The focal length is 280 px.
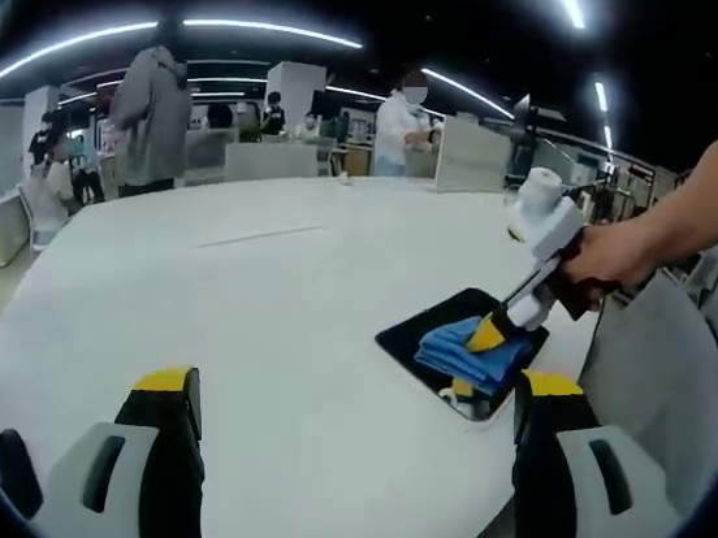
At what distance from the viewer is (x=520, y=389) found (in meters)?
0.09

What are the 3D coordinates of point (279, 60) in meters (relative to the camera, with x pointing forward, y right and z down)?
(3.986, -1.497, -3.993)

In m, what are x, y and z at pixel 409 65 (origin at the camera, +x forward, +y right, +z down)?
(4.042, 0.955, -3.779)

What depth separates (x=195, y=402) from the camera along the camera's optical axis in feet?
0.28

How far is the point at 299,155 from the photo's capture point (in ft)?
4.16

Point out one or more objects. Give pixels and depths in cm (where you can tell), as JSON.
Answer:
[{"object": "large white table", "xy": [252, 295], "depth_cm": 41.3}, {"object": "mirror", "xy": [428, 332]}, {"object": "blue cloth", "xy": [468, 358], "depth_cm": 26.4}]

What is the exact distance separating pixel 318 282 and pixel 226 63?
18.888 feet

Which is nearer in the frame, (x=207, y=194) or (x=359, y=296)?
(x=359, y=296)

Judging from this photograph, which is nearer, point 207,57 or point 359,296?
point 359,296

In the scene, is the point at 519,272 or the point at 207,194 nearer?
the point at 519,272

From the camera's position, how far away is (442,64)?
3.84m

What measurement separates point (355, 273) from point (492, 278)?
29.3 centimetres

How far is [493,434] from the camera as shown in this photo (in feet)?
0.70

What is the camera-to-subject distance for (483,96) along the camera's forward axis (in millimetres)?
4340

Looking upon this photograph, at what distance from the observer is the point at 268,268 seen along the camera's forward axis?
19.78 inches

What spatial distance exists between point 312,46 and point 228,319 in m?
5.16

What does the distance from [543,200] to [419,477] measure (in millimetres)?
262

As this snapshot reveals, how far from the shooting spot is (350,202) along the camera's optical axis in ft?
3.44
